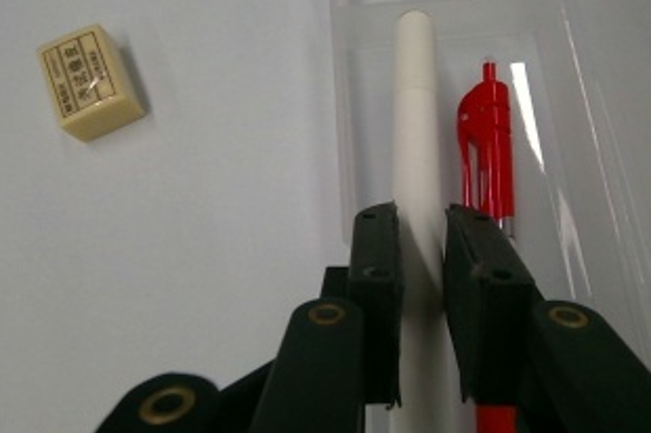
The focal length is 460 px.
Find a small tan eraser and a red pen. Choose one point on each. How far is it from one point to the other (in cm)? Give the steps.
Small tan eraser: at (95, 104), depth ≈ 14.3 cm
Red pen: at (481, 114), depth ≈ 13.9 cm
Difference in the image plane ≈ 12.1 cm
Depth difference = 14.3 - 13.9 = 0.4 cm
Total distance = √(difference in the image plane² + depth difference²) = √(12.1² + 0.4²) = 12.1 cm
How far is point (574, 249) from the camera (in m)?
0.136
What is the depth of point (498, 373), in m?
0.072
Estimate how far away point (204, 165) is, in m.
0.149
